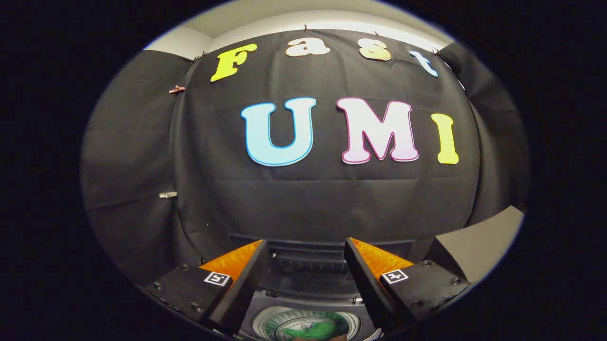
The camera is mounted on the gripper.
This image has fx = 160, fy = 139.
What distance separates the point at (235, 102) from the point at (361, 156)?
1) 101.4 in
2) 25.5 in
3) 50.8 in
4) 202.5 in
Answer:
2) 25.5 in
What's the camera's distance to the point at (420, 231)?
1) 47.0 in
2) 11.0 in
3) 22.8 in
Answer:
3) 22.8 in
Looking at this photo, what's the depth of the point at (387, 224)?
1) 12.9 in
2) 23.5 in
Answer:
2) 23.5 in
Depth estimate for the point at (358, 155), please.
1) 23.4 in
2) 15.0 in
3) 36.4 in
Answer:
1) 23.4 in
